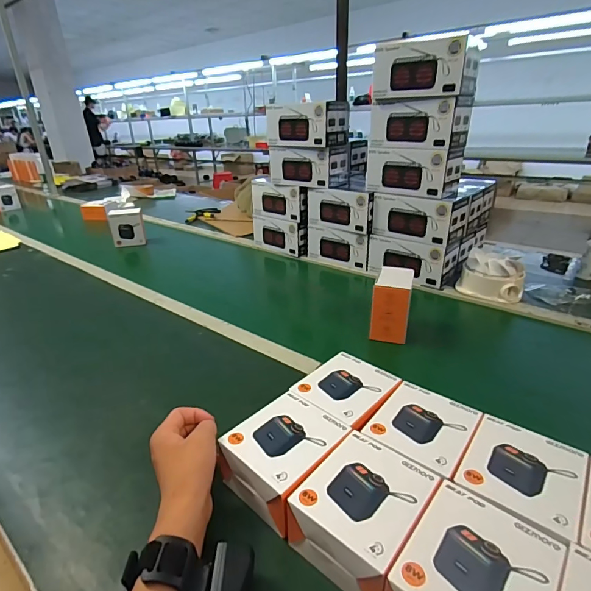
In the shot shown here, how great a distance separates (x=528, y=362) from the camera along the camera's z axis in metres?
0.793

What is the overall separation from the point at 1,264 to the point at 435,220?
3.859 ft

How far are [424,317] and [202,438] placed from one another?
669 millimetres

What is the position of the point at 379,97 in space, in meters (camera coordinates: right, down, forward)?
(0.182, -0.429, 0.821)

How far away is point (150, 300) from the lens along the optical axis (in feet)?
2.786

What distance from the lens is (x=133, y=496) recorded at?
0.412 meters

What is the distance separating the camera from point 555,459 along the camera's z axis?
370 millimetres

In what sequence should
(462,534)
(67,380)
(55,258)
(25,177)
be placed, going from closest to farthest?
(462,534), (67,380), (55,258), (25,177)

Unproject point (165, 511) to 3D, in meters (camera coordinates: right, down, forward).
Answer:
(-0.114, 0.189, 0.332)

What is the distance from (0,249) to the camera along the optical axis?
3.841 ft

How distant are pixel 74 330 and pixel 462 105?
91.4cm

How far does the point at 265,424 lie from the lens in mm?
421

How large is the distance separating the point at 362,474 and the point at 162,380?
14.28 inches

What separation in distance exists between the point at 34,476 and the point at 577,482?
1.830 ft

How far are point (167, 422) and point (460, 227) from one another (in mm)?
748

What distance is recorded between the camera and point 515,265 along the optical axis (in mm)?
827

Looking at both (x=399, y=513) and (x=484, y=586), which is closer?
(x=484, y=586)

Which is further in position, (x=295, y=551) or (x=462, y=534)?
(x=295, y=551)

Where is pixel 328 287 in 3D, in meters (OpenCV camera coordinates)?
(0.093, -0.021, 1.069)

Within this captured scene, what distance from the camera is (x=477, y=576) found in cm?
27.9

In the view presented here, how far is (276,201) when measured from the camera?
42.66 inches

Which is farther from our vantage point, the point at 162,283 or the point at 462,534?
the point at 162,283

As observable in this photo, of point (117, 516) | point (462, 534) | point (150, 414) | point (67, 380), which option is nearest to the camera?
point (462, 534)
